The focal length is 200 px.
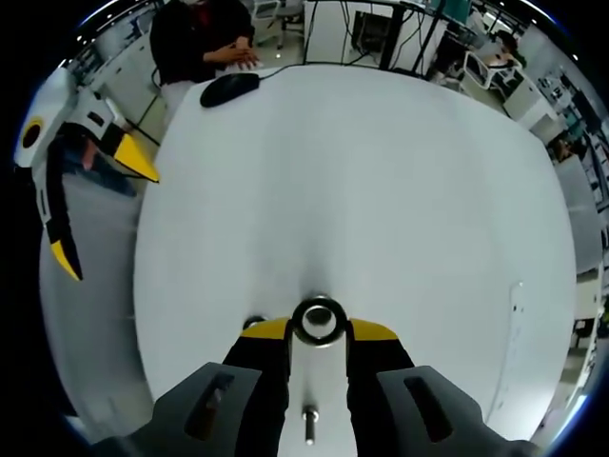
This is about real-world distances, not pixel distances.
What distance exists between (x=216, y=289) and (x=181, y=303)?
54 mm

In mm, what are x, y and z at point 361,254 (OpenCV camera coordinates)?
(53, 24, 210)

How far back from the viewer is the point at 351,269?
206 millimetres

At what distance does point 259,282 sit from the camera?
20.2 cm

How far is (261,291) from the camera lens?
0.654 feet

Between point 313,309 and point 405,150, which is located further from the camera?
point 405,150

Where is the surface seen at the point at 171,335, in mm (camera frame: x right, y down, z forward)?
(-173, 128, 181)

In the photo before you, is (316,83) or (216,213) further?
(316,83)

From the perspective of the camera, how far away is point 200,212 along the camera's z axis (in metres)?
0.220

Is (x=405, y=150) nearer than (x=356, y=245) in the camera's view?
No

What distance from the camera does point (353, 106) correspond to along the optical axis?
0.266 m

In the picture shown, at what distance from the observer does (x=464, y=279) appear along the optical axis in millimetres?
202

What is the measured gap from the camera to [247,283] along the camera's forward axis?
0.660 ft

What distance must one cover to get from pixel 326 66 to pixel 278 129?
8.14 inches

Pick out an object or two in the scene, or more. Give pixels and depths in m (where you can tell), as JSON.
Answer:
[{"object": "large metal washer", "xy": [297, 323], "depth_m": 0.121}, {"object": "seated person", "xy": [205, 39]}]

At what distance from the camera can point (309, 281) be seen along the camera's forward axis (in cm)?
20.3

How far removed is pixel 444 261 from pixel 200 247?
294mm

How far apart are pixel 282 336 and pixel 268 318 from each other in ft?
0.401
